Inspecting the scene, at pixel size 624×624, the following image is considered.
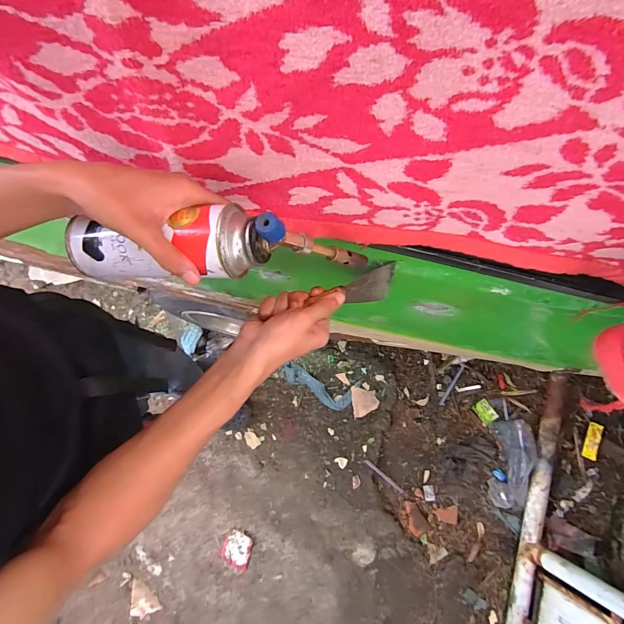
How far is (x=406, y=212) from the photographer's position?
35.5 cm

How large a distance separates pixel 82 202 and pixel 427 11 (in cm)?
27.1

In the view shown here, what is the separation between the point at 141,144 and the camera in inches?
13.08

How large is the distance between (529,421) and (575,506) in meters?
0.29

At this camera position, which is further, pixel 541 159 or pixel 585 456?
pixel 585 456

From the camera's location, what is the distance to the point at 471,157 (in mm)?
279

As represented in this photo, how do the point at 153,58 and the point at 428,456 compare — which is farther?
the point at 428,456

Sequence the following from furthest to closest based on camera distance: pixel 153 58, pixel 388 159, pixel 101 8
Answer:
1. pixel 388 159
2. pixel 153 58
3. pixel 101 8

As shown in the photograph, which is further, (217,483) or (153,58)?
(217,483)

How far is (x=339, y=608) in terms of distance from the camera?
1138 mm

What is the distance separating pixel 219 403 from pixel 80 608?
134.3cm

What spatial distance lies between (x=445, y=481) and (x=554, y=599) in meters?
0.40

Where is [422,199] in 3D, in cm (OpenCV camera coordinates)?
(10.3, -10.5, 33.3)

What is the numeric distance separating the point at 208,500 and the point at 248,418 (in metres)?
0.29

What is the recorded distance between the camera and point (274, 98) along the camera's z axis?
26.9cm

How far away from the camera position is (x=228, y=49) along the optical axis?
24.5cm

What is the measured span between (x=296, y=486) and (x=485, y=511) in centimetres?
63.9

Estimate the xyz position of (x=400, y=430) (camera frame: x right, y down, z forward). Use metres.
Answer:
(0.315, 0.421, 1.275)

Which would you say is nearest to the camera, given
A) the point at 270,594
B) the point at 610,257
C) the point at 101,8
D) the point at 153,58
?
the point at 101,8

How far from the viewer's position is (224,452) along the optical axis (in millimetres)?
1246

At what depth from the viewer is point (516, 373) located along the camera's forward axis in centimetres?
131.8

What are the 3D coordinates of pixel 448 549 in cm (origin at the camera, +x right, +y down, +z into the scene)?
(44.9, 78.0, 117.6)

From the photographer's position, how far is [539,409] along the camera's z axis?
1252 millimetres
